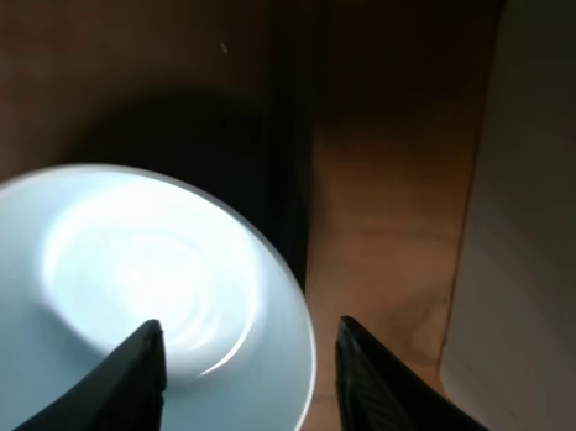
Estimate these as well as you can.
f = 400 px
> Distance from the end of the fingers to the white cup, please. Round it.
about 3 inches
